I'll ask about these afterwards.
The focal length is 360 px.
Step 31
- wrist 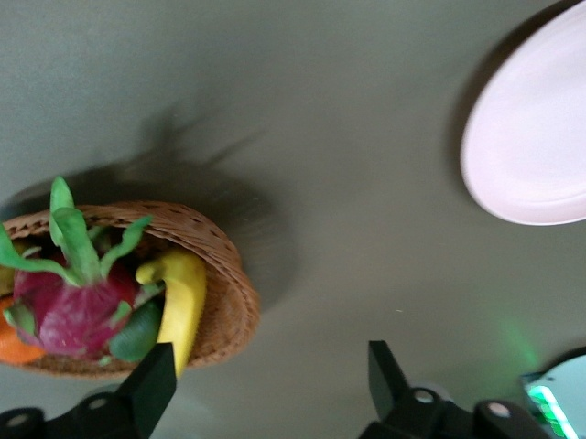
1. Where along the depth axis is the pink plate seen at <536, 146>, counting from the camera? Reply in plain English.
Estimated at 30.4 cm.
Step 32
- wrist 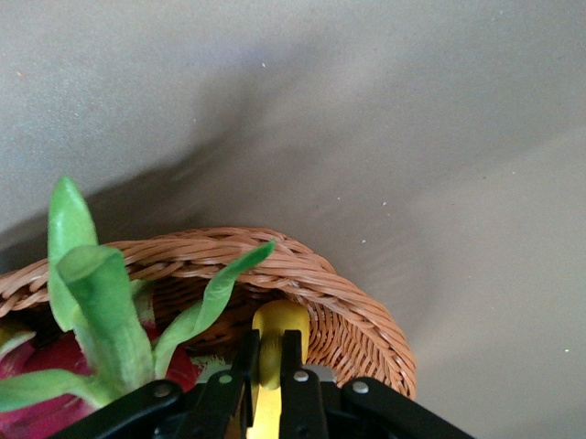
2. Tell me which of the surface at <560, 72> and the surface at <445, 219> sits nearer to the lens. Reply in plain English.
Closer: the surface at <560, 72>
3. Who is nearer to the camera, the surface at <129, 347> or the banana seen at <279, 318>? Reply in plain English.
The surface at <129, 347>, it seems.
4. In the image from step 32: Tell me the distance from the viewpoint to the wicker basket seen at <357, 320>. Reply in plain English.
Close to 16.8 cm.
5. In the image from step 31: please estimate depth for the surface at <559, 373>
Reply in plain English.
Somewhere near 51.4 cm.
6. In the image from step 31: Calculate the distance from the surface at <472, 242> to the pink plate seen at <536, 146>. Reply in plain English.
I get 11.9 cm.
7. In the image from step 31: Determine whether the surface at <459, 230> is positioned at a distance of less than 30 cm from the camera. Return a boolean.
False
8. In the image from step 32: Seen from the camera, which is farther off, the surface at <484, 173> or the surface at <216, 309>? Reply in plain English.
The surface at <484, 173> is the farther one.
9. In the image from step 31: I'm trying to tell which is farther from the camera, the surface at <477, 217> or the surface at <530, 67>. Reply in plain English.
The surface at <477, 217>, I'd say.
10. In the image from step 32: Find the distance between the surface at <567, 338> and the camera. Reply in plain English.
Approximately 30.3 cm.
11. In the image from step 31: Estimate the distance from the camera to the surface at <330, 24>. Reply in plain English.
25.5 cm or so.
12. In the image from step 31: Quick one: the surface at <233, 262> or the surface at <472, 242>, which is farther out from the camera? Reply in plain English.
Looks like the surface at <472, 242>.
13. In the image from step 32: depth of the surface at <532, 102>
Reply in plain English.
Roughly 18.8 cm.
